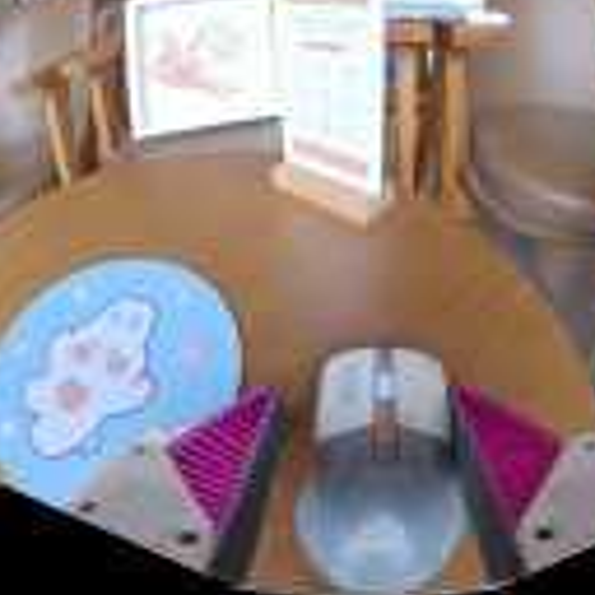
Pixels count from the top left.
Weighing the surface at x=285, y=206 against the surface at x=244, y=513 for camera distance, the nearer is the surface at x=244, y=513.
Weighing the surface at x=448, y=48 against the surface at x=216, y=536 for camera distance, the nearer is the surface at x=216, y=536.
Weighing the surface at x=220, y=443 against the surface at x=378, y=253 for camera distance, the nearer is the surface at x=220, y=443.
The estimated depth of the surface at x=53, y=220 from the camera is 363 mm.
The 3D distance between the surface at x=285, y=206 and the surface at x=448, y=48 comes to 394 mm.
